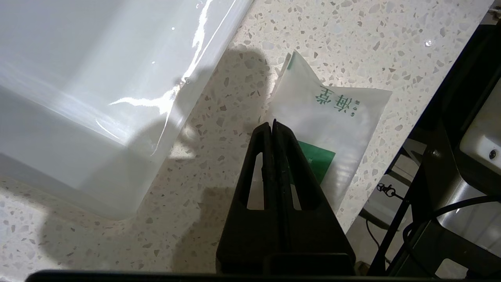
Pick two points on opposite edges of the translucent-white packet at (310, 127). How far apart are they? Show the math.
Physical span ≈ 6.2 cm
Opposite edges: (269, 108), (364, 152)
Span in pixels = √((364 − 269)² + (152 − 108)²) = 105 px
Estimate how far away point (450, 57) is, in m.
0.159
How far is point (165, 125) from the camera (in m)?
0.148
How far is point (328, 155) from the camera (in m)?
0.147
